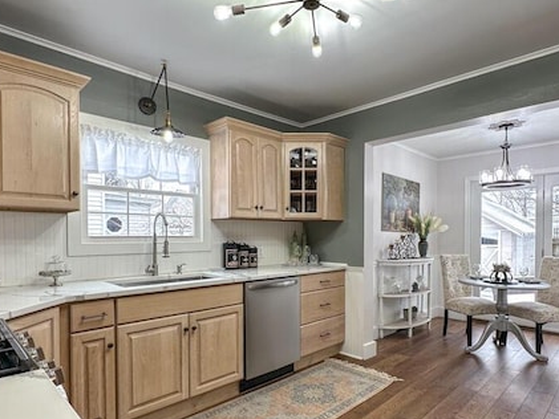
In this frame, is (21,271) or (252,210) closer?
(21,271)

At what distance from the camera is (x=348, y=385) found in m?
2.82

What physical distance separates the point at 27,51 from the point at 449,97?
9.76ft

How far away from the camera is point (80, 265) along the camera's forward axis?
8.56 ft

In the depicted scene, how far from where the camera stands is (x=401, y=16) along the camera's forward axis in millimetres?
2190

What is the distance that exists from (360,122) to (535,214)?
3.01 metres

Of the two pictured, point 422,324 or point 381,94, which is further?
point 422,324

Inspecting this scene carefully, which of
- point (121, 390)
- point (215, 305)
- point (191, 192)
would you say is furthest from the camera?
point (191, 192)

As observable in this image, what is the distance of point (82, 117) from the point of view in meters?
2.70

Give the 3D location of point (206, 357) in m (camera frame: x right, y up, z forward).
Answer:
(-0.50, -1.03, 2.46)

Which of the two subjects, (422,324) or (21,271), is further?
(422,324)

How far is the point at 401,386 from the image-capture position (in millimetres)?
2781

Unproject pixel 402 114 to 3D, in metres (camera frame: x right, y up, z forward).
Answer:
(1.11, 0.83, 3.29)

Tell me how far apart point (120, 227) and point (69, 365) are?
115 cm

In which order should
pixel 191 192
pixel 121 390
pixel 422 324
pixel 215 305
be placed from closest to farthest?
1. pixel 121 390
2. pixel 215 305
3. pixel 191 192
4. pixel 422 324

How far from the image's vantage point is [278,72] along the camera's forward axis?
296cm

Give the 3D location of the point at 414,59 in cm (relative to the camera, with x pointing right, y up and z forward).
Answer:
(97, 106, 267)

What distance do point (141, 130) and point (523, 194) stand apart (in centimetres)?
484

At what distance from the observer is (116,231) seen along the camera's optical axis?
2.83 meters

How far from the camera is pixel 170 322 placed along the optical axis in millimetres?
2309

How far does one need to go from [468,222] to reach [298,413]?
13.6ft

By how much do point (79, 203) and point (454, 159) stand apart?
5.09 metres

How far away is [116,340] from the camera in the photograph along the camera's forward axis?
2.09 meters
